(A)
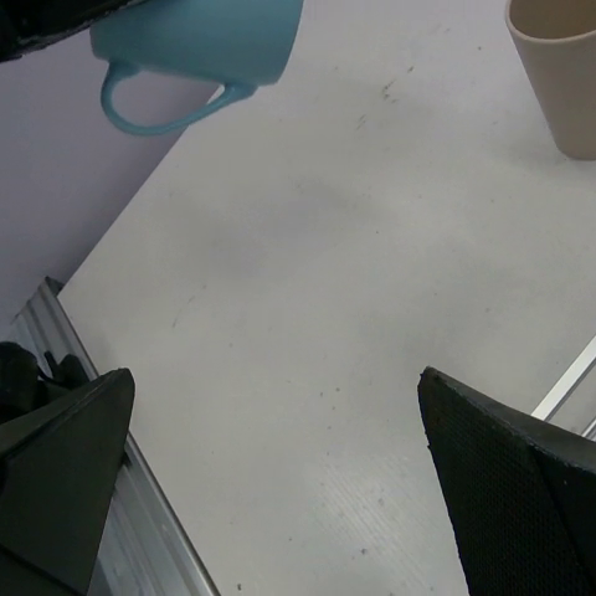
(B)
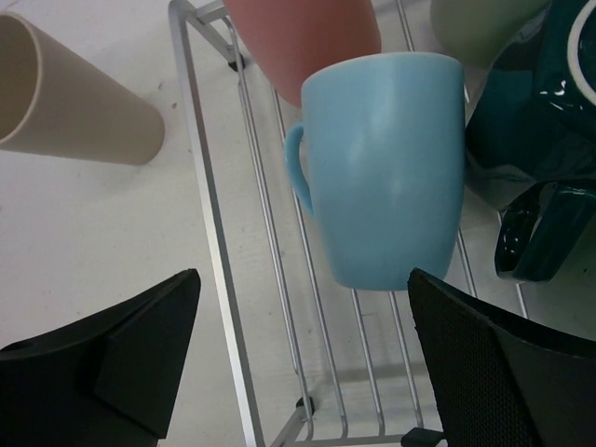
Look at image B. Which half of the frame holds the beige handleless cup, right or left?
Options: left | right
left

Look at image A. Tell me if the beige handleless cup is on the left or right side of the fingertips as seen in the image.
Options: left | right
right

